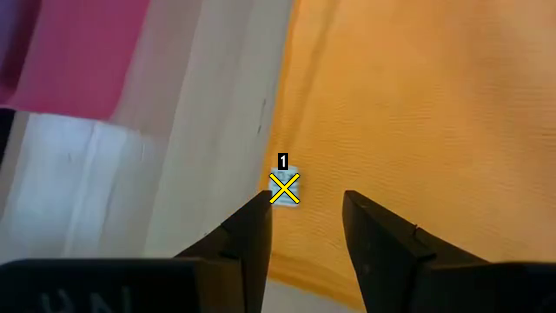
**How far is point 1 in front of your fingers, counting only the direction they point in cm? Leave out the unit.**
5.1

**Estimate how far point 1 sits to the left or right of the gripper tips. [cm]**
0.8 to the left

